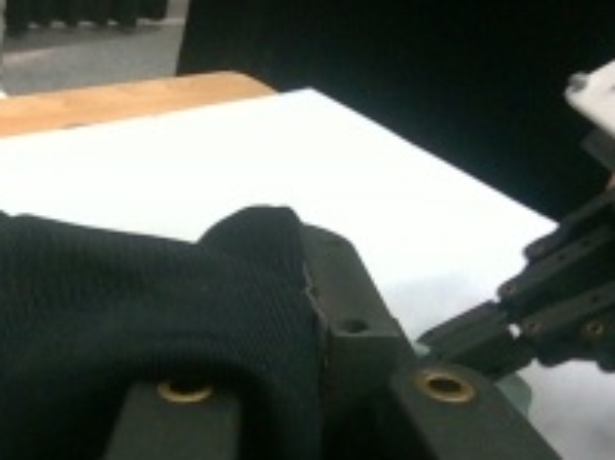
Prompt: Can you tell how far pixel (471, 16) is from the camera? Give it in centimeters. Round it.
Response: 123 cm

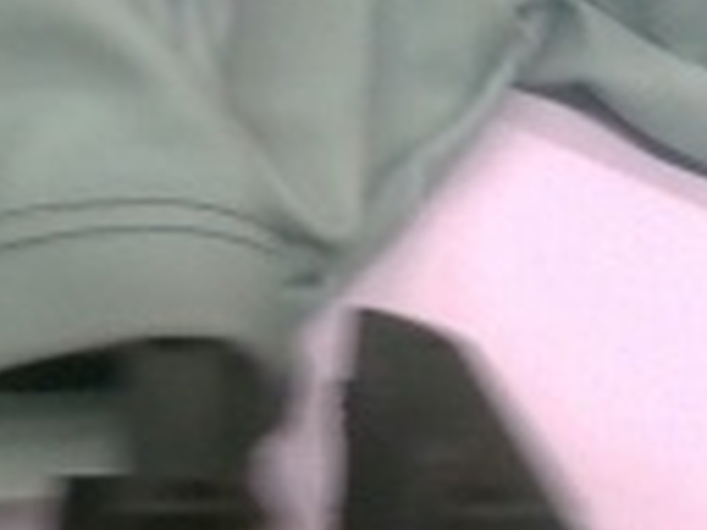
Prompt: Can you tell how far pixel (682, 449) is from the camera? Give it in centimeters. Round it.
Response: 17 cm

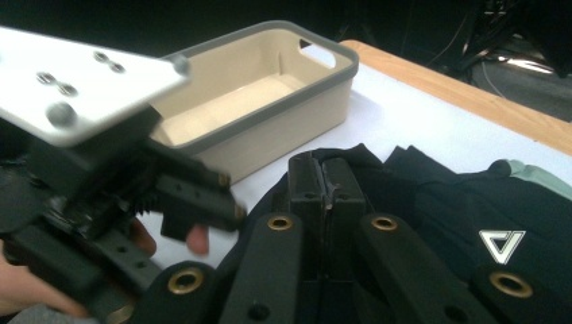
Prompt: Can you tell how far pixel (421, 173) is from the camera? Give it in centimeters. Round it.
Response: 31 cm

